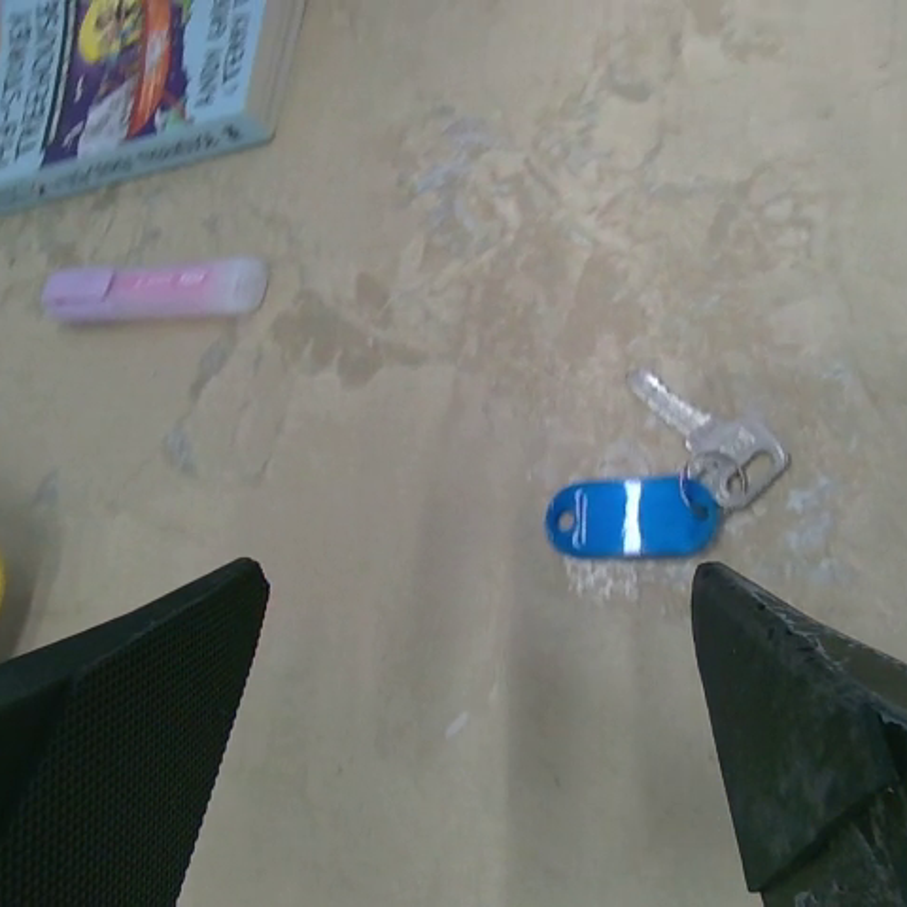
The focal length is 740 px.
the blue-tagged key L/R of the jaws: Right
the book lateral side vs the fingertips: Left
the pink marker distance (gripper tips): 9.0 inches
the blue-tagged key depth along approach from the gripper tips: 1.7 inches
